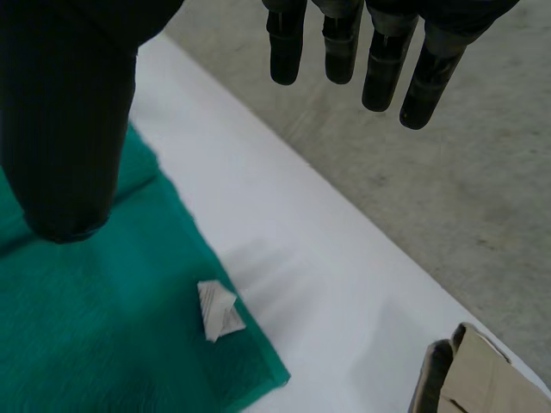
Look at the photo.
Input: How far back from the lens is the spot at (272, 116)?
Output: 74.4 cm.
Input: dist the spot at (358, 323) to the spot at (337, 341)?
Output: 5.2 cm.
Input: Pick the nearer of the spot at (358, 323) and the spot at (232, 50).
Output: The spot at (358, 323).
